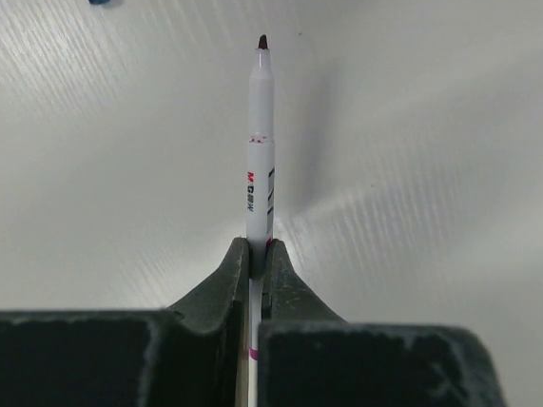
(1) please estimate depth for the spot at pixel (83, 336)
Give it in inches. Number only.
Solution: 1.3
(2) From where this photo was taken, how far away is the spot at pixel (398, 113) (inches)? Number only.
Solution: 6.6
(3) Find the depth of the spot at pixel (192, 155). Give it in inches. Number only.
Solution: 6.8
(4) Along the viewing direction, how far away is the spot at pixel (58, 131) (inches)? Number only.
Solution: 6.6
(5) Depth to the spot at pixel (282, 211), please. Give it in inches. Number only.
Solution: 7.2
